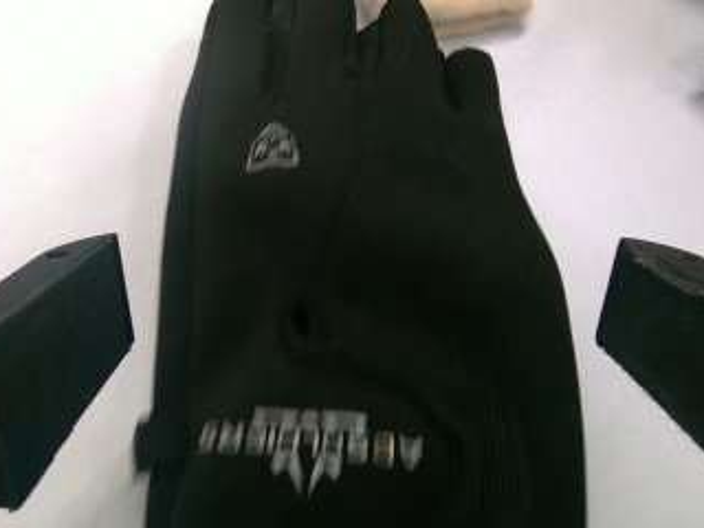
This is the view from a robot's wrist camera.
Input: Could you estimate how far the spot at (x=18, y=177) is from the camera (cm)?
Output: Approx. 15.4 cm.
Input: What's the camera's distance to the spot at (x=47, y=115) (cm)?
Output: Approx. 16.6 cm.
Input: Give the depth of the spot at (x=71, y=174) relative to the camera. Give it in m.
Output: Approx. 0.157 m.
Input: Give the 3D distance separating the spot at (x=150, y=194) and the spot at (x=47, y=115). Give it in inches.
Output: Approx. 2.0 in.
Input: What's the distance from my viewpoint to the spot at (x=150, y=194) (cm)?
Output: Approx. 15.8 cm.
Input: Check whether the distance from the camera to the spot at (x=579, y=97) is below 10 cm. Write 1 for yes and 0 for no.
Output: 0
